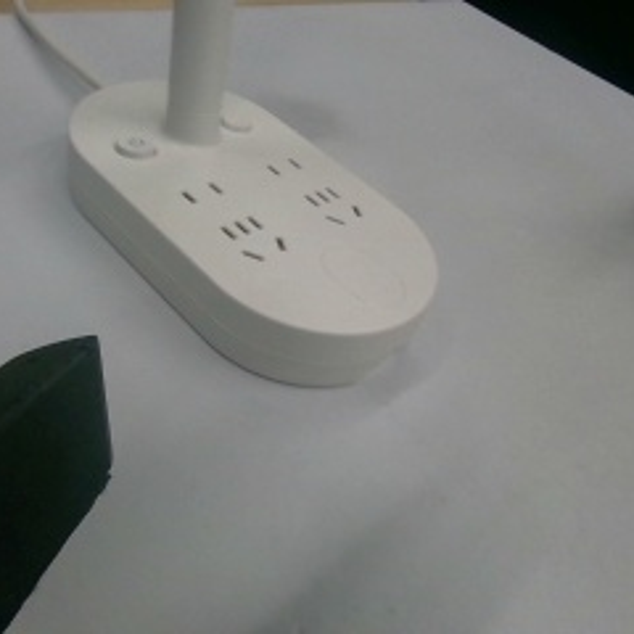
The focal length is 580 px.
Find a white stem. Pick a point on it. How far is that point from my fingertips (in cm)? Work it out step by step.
Where the fingertips would meet: pixel (381, 355), depth ≈ 11.4 cm
White stem: pixel (199, 67), depth ≈ 22.0 cm
Ahead = object depth − fingertip depth = 22.0 − 11.4 = 10.6 cm
Right of the fingertips ≈ -6.1 cm
Down from the fingertips ≈ -10.4 cm
Straight-line distance = √(ahead² + right² + down²) = √(10.6² + (-6.1)² + (-10.4)²) = 16.1 cm
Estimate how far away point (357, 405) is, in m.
0.210
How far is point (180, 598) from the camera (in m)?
0.151
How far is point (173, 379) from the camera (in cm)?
19.7
